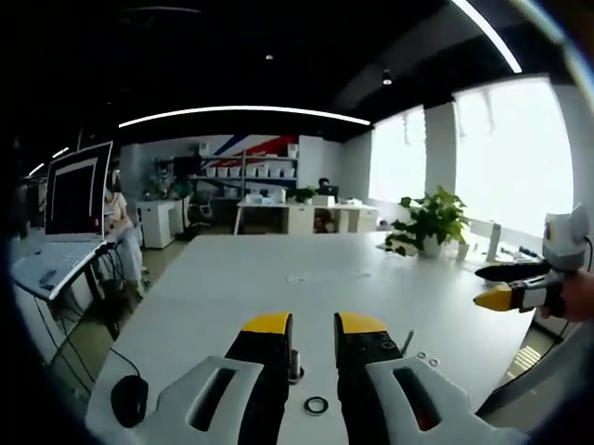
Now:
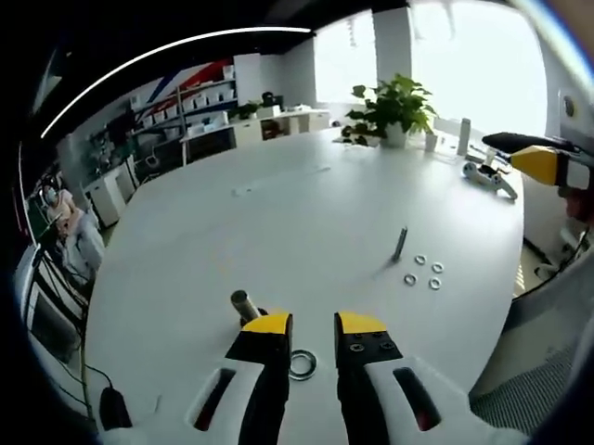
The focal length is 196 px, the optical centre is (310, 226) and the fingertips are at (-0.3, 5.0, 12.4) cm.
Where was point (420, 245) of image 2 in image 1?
[425, 344]
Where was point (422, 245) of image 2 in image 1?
[427, 344]
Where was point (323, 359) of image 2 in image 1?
[333, 404]
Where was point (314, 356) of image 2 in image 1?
[327, 401]
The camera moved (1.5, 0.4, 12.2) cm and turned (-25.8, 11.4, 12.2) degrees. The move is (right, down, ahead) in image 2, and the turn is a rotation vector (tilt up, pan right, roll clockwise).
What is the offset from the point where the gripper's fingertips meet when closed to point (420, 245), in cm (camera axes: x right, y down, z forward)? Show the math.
Same point in image 1: (425, 344)
Lens distortion: too large to triangulate
Estimated depth ≈ 29.0 cm
Right of the camera ≈ 18.6 cm
Down from the camera ≈ 3.2 cm
From the fingertips = (right, down, depth) - fingertips = (18.6, 3.2, 29.0) - (-0.3, 5.0, 12.4) = (18.9, -1.8, 16.6) cm
Would closing now pinch that exact spot? no
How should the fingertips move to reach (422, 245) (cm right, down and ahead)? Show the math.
Same point in image 1: (427, 344)
Lens distortion: too large to triangulate
Estimated depth ≈ 29.0 cm
Right of the camera ≈ 18.9 cm
Down from the camera ≈ 3.2 cm
From the fingertips = (right, down, depth) - fingertips = (18.9, 3.2, 29.0) - (-0.3, 5.0, 12.4) = (19.2, -1.8, 16.6) cm
Would closing now pinch that exact spot? no
